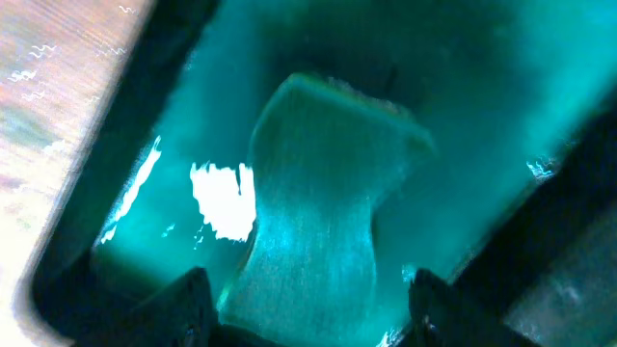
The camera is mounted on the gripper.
farther item, the spot at pixel (118, 99) vs the spot at pixel (214, 261) = The spot at pixel (214, 261)
the spot at pixel (524, 58) vs the spot at pixel (316, 84) farther = The spot at pixel (524, 58)
distance between the spot at pixel (316, 84) and the spot at pixel (576, 161) = 5.3 in
estimated depth of the spot at pixel (588, 82) = 5.8 in
the spot at pixel (588, 82) distance from the spot at pixel (335, 142) = 5.1 in
